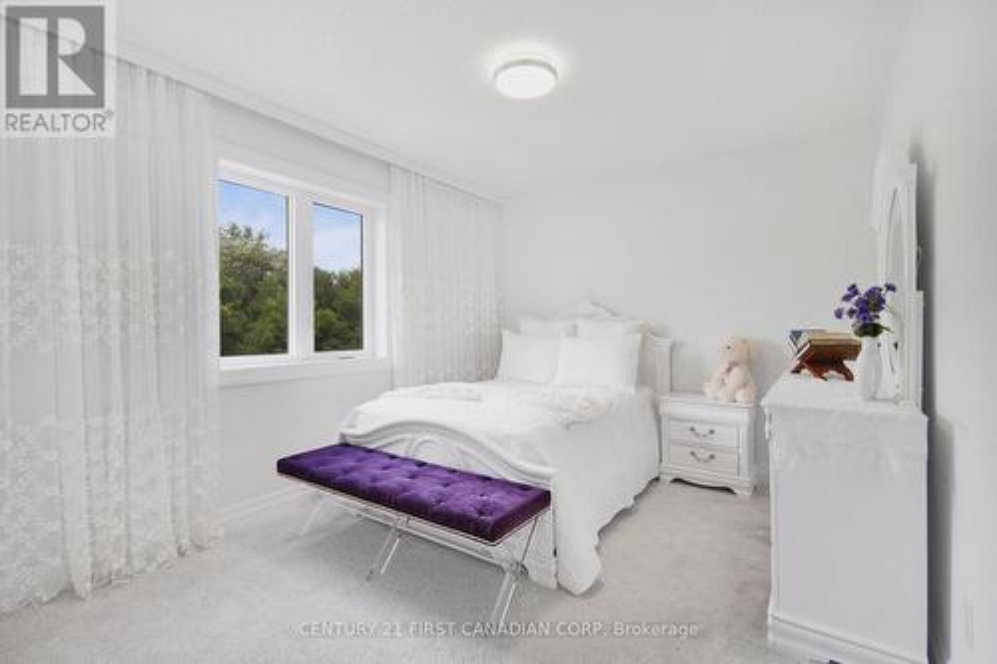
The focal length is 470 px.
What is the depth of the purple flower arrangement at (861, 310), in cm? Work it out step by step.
Opposite edges: (833, 312), (888, 312)
Real span ~ 19.9 cm
Span in the image = 888 - 833 = 55 px
Depth = focal length * real span / span in the image = 470 * 19.9 / 55 = 170.1 cm
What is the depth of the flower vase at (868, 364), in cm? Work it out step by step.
Opposite edges: (869, 336), (868, 399)
Real span ~ 22.6 cm
Span in the image = sqrt((869 - 868)**2 + (399 - 336)**2) = 63 px
Depth = focal length * real span / span in the image = 470 * 22.6 / 63 = 168.6 cm
